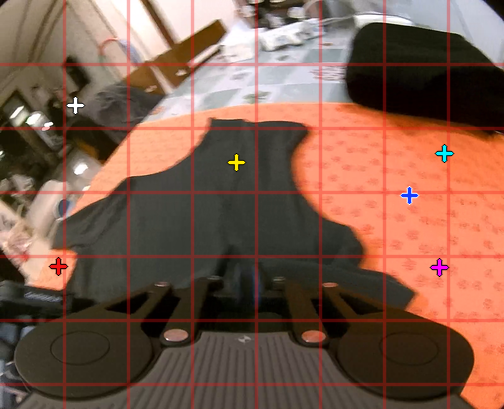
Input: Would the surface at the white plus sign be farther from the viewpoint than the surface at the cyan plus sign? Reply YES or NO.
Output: YES
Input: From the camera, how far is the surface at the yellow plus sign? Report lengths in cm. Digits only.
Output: 29.5
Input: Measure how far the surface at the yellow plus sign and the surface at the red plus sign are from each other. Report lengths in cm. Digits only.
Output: 41.3
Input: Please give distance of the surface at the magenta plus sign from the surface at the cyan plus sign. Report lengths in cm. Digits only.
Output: 14.3
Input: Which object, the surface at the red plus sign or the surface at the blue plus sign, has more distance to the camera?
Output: surface at the red plus sign
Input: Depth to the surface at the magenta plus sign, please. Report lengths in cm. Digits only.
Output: 14.5
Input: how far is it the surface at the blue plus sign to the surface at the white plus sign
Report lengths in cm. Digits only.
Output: 503.6
